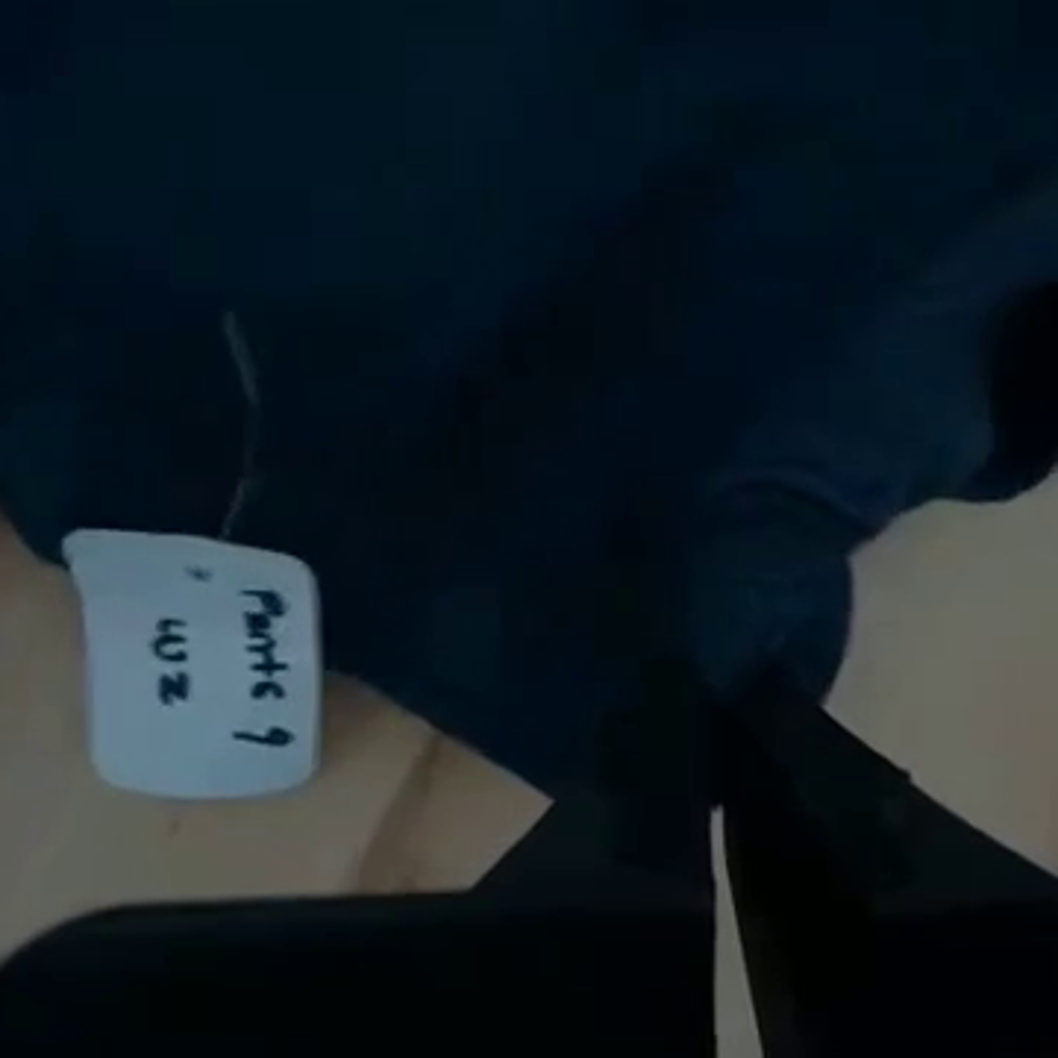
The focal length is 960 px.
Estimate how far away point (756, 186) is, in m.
0.18
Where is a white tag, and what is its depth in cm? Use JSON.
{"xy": [201, 603], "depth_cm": 14.4}
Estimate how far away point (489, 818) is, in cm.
16.9
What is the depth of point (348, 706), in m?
0.16
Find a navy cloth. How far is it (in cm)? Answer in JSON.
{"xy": [683, 277], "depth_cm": 17.3}
